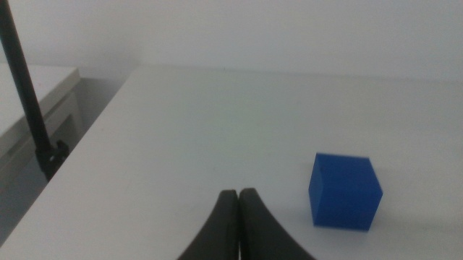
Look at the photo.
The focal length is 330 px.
A gripper closing on the blue cube seen at (344, 191) needs an opening of about 0.07 m.
The camera sees the black pole seen at (26, 86) at a depth of 0.40 m.
The black pole seen at (26, 86) lies at a distance from the blue cube seen at (344, 191) of about 0.38 m.
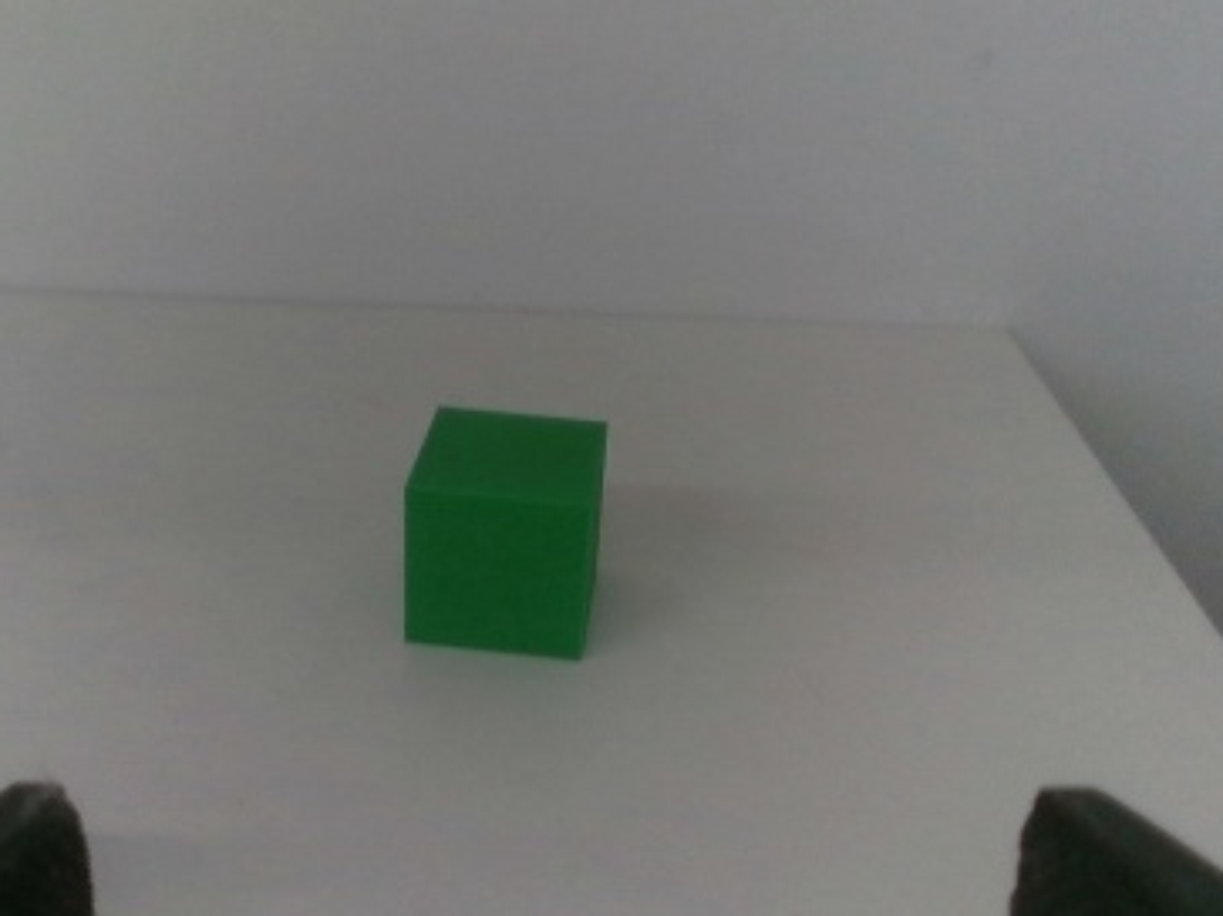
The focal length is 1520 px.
A gripper closing on the green cube seen at (510, 533) needs an opening of about 0.05 m.
The camera sees the green cube seen at (510, 533) at a depth of 0.41 m.
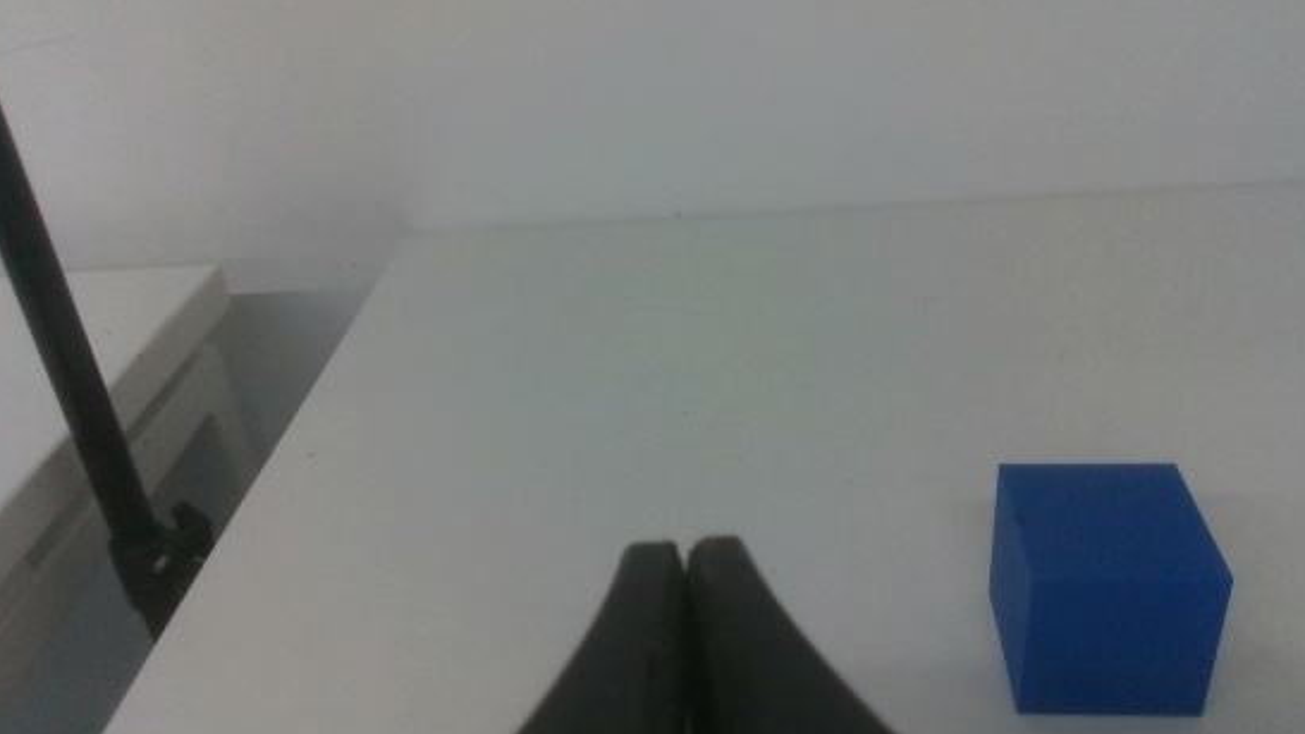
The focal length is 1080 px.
The camera sees the blue cube seen at (1110, 584) at a depth of 0.28 m.
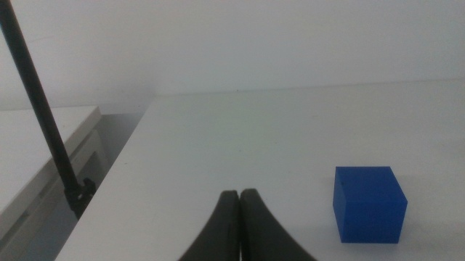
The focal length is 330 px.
The camera sees the thin dark pole seen at (43, 124) at a depth of 0.41 m.
